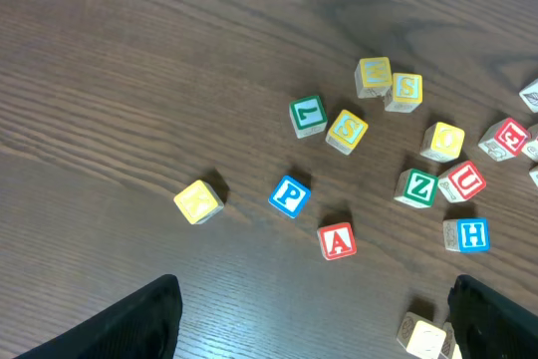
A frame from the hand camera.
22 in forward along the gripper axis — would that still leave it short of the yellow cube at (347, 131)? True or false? false
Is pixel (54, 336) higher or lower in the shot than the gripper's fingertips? lower
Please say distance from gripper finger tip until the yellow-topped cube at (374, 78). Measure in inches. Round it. roughly 11 in
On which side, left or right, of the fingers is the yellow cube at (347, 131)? right
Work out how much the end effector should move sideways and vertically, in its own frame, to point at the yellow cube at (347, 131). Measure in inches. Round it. 1 in right, 1 in down
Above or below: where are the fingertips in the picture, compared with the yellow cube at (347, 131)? below
